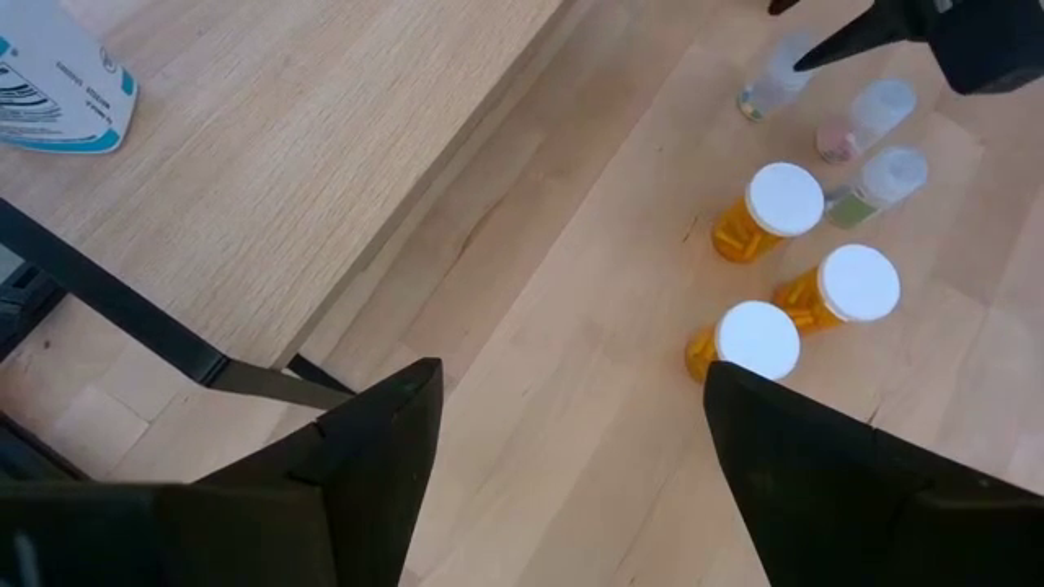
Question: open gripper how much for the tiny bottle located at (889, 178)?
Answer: 3.0 cm.

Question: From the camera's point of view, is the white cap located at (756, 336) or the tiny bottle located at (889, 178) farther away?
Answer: The tiny bottle.

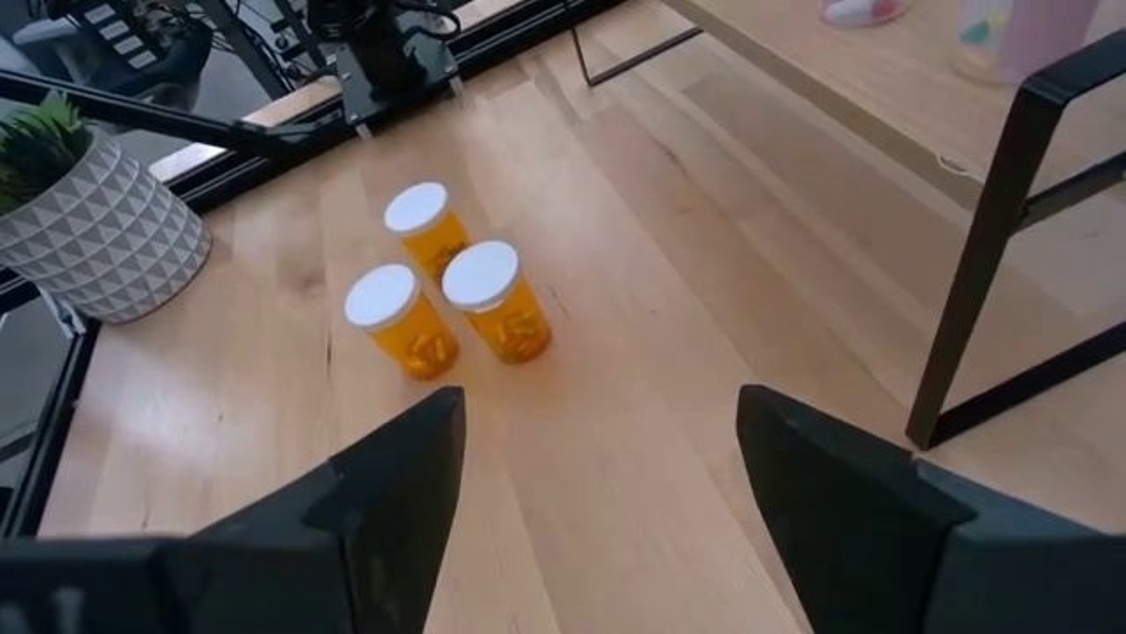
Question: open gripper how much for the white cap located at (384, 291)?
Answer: 4.5 cm.

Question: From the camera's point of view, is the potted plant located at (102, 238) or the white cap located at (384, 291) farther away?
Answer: The potted plant.

